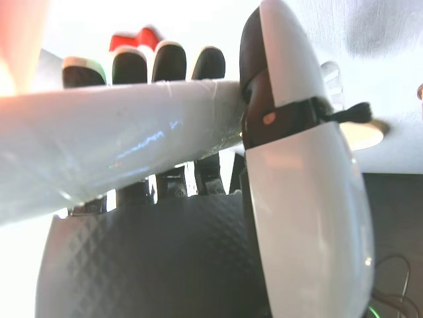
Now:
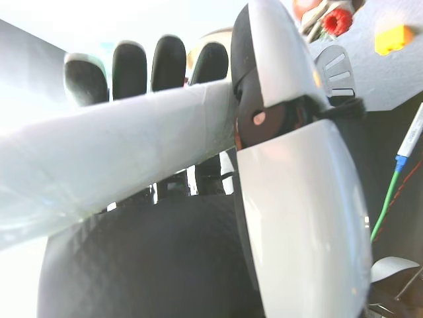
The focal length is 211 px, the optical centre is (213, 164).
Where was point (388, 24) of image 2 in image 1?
out of view
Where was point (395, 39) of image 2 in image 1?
out of view
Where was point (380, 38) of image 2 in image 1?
out of view
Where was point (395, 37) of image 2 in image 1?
out of view
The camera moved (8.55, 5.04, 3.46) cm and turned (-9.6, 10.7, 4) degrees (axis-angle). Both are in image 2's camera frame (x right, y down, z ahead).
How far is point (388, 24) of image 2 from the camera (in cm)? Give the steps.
Match in image 1: out of view, so can't triangulate
Estimated depth: about 25.2 cm
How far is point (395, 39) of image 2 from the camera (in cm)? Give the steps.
Match in image 1: out of view, so can't triangulate
Estimated depth: about 26.1 cm
